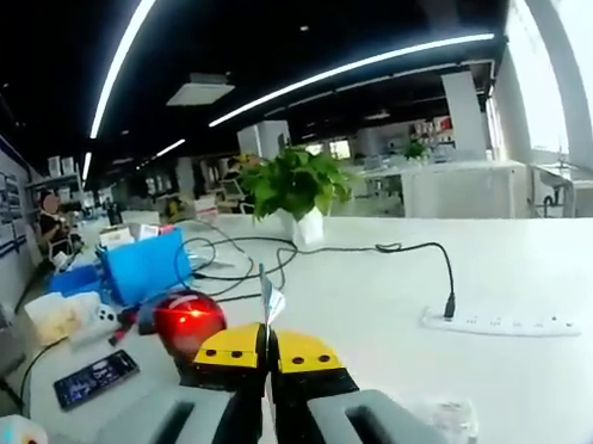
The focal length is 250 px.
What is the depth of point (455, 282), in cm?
38.8
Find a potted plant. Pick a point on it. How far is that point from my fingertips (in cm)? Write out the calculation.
Where the fingertips would meet: pixel (299, 308), depth ≈ 12.8 cm
Potted plant: pixel (295, 191), depth ≈ 73.7 cm
Ahead = object depth − fingertip depth = 73.7 − 12.8 = 60.9 cm
Right of the fingertips ≈ 3.9 cm
Down from the fingertips ≈ -9.4 cm
Distance = √(ahead² + right² + down²) = √(60.9² + 3.9² + (-9.4)²) = 61.7 cm
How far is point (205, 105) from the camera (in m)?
4.644
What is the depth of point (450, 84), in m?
3.689
